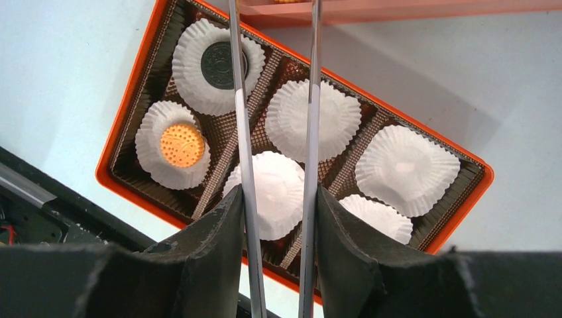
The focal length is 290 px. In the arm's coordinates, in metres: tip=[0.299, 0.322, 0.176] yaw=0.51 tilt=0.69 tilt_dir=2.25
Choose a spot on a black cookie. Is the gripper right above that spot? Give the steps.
Black cookie: at (222, 65)
Going straight down, the gripper lands at: (300, 144)
Gap right in the image ≈ -0.078 m
Gap up in the image ≈ 0.078 m
Image right, in the arm's axes = (cos(yaw), sin(yaw)) = (cos(0.51), sin(0.51)) = (0.873, 0.488)
Image up, in the arm's axes = (-sin(yaw), cos(yaw)) = (-0.488, 0.873)
Move = gap right × image right + gap up × image up = -0.078 × (0.873, 0.488) + 0.078 × (-0.488, 0.873) = (-0.106, 0.030) m
New position = tip + move = (0.299, 0.322) + (-0.106, 0.030) = (0.193, 0.352) m
Distance to move = √((-0.106)² + 0.030²) = 0.110 m
Lined up (within 0.02 m)? 0.110 ≥ 0.02, so no
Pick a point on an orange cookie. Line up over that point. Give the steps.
Orange cookie: at (181, 145)
Going straight down, the gripper lands at: (300, 144)
Gap right in the image ≈ -0.126 m
Gap up in the image ≈ -0.003 m
Image right, in the arm's axes = (cos(yaw), sin(yaw)) = (cos(0.51), sin(0.51)) = (0.873, 0.488)
Image up, in the arm's axes = (-sin(yaw), cos(yaw)) = (-0.488, 0.873)
Move = gap right × image right + gap up × image up = -0.126 × (0.873, 0.488) + (-0.003) × (-0.488, 0.873) = (-0.109, -0.064) m
New position = tip + move = (0.299, 0.322) + (-0.109, -0.064) = (0.190, 0.258) m
Distance to move = √((-0.109)² + (-0.064)²) = 0.126 m
Lined up to begin with (within 0.02 m)? 0.126 ≥ 0.02, so no
